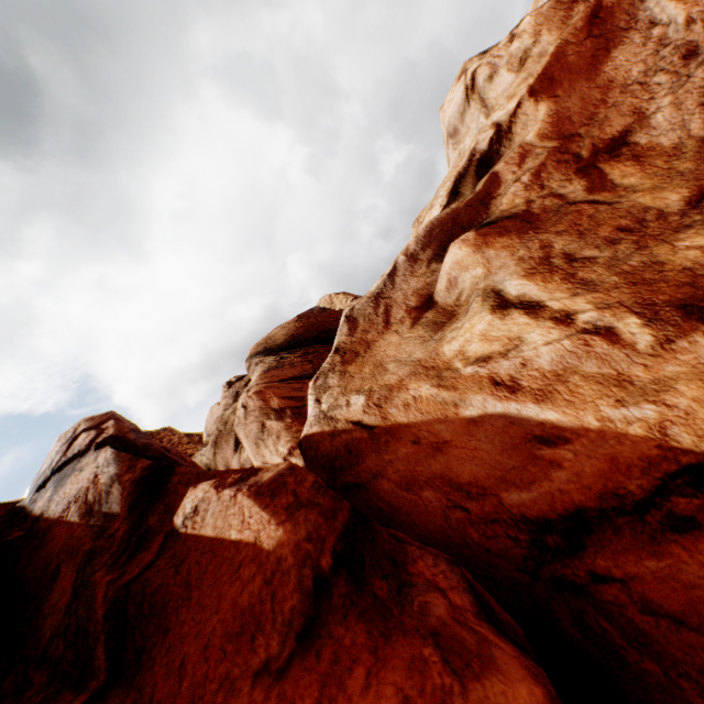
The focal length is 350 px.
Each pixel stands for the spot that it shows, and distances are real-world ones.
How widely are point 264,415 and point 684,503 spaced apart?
356 inches

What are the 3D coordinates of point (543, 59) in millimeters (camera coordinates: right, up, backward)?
(3834, 5834, -7031)

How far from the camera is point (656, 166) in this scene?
6066 mm

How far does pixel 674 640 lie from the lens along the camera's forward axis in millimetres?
3213

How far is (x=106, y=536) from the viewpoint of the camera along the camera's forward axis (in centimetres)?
400

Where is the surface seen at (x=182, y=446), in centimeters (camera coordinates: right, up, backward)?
(-1817, -1005, -3762)

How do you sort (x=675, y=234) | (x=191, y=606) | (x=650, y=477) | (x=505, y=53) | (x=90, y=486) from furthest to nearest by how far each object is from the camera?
(x=505, y=53), (x=675, y=234), (x=90, y=486), (x=650, y=477), (x=191, y=606)

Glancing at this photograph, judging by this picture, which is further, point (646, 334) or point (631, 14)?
point (631, 14)

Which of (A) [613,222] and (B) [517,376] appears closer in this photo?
(B) [517,376]

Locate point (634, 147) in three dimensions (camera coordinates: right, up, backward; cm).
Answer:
(508, 368, -634)

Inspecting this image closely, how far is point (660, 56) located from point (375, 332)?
279 inches

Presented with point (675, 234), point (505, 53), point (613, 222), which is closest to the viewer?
point (675, 234)

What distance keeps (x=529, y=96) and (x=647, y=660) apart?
8867mm

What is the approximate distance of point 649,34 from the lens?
6.30m

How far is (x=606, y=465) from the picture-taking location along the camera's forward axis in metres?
4.43

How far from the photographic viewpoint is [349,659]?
2.36 meters

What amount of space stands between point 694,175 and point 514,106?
3.51 meters

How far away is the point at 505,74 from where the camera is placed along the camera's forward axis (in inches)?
302

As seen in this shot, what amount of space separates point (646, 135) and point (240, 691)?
9444mm

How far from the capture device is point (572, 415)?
486 cm

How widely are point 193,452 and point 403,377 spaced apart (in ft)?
122

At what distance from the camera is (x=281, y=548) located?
303cm
